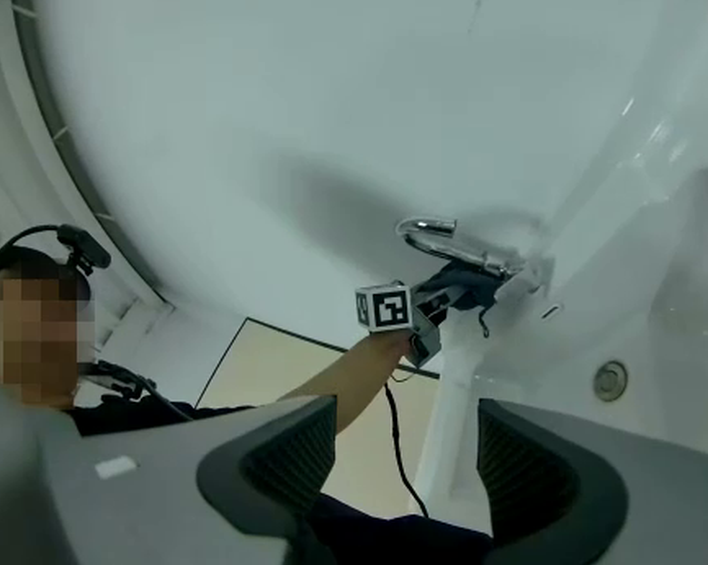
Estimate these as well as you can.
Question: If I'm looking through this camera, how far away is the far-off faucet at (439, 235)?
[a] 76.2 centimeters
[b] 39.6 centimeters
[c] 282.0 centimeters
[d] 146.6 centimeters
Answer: b

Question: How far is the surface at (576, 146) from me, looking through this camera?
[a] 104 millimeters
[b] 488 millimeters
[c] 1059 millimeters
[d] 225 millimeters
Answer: d

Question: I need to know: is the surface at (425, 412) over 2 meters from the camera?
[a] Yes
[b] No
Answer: b

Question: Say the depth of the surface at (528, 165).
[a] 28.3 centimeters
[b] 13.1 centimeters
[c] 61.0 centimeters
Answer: a

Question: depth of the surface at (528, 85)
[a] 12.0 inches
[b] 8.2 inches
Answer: b

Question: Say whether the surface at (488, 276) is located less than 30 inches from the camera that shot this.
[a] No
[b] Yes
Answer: b

